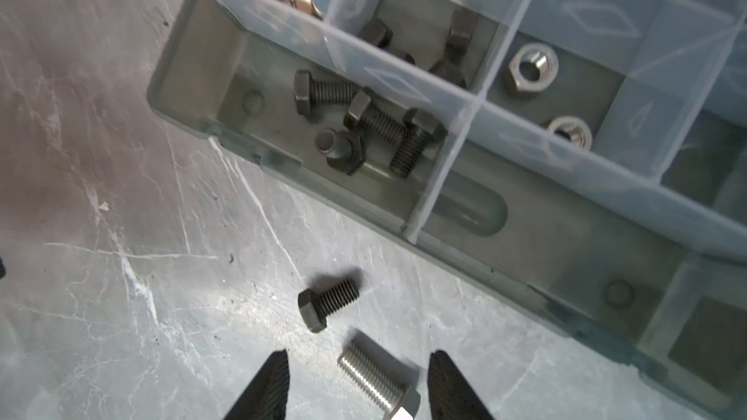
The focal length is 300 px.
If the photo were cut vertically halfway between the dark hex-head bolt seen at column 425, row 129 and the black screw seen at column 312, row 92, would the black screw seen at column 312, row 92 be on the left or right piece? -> left
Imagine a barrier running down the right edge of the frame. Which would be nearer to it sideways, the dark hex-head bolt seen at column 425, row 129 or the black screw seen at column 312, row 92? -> the dark hex-head bolt
